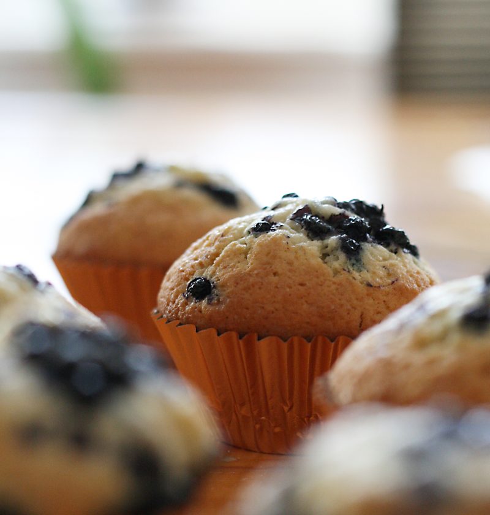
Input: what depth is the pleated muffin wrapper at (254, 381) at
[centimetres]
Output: 33.4 centimeters.
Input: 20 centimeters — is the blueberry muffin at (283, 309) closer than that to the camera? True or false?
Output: False.
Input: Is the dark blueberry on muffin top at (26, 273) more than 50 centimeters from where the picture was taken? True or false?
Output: False.
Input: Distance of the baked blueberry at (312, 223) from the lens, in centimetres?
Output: 33.1 centimeters.
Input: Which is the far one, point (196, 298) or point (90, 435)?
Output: Point (196, 298).
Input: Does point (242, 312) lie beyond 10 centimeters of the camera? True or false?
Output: True.
